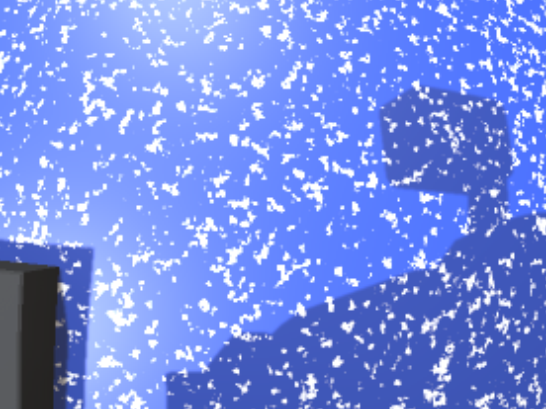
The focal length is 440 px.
Input: Camera-to-spot at pixel (467, 238) range?
Output: Approximately 14.0 centimeters.
Input: What distance separates the spot at pixel (277, 216) from the camera?
Output: I'd estimate 13.2 centimeters.
Input: What is the depth value of the spot at pixel (339, 93)?
Output: Close to 13.8 centimeters.
Input: Tell me the distance between the spot at pixel (467, 238) and the spot at pixel (406, 14).
Output: My estimate is 8.0 centimeters.
Input: How far off is the spot at pixel (321, 242) from whoever took this picture?
Output: Maybe 13.3 centimeters.
